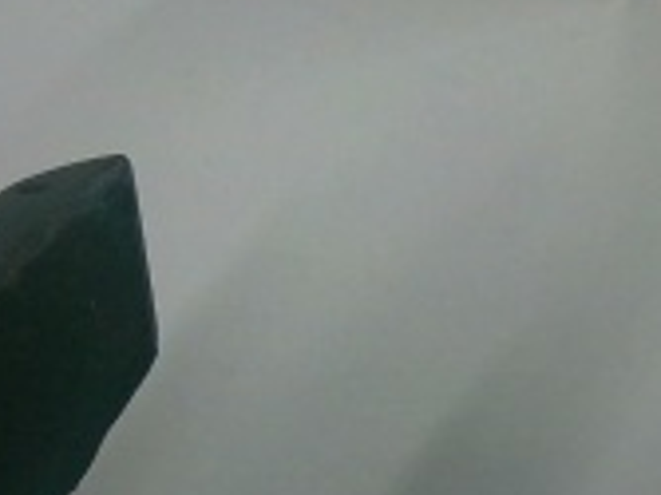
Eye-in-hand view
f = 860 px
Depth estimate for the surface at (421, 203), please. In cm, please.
Approx. 15.8 centimetres.
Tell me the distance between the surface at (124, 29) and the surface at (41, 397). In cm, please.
Approx. 14.1 centimetres.
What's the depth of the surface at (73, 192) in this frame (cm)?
Approx. 8.8 centimetres.
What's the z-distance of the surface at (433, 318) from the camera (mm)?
Approx. 144 millimetres.
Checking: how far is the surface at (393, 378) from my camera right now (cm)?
Approx. 14.0 centimetres.
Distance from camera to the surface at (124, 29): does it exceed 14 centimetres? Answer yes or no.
Yes.
